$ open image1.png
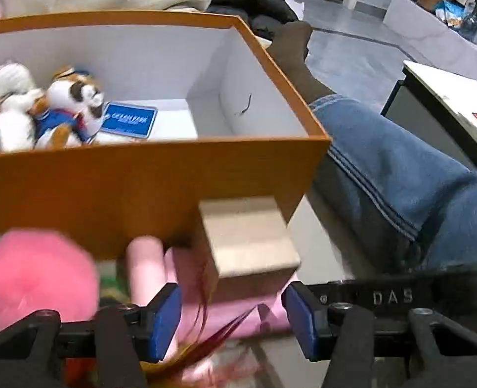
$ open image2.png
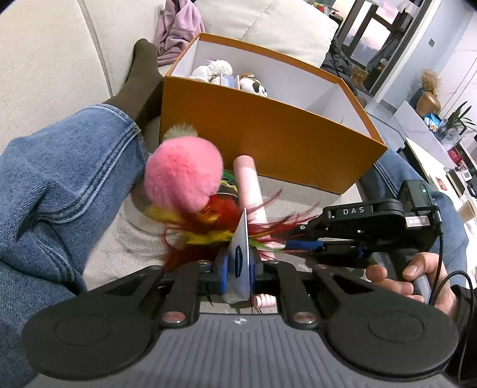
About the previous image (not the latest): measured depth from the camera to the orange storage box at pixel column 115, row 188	22.1 cm
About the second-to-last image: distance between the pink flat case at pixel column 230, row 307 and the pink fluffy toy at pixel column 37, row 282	13.4 cm
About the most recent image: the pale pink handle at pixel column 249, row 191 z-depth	25.3 cm
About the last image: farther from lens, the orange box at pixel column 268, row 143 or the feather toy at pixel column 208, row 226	the orange box
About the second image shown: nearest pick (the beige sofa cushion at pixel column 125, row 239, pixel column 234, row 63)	the beige sofa cushion at pixel column 125, row 239
